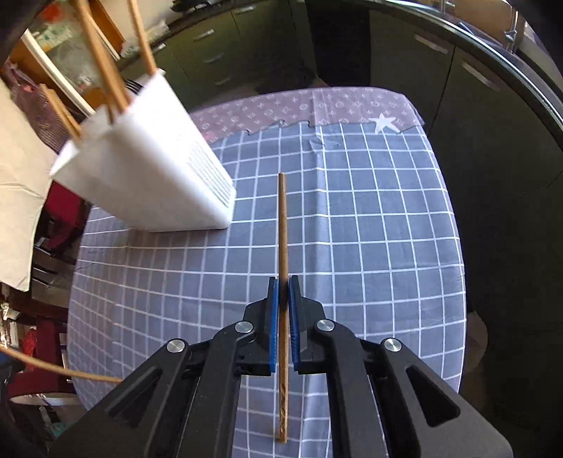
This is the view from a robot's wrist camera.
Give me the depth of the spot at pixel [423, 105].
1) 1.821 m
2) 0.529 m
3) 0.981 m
2

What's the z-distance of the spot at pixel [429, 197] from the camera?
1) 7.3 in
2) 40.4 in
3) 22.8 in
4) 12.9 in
1

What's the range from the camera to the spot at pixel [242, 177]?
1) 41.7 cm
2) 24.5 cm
2

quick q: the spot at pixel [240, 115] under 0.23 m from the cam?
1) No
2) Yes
1

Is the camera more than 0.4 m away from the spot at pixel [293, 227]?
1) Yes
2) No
2

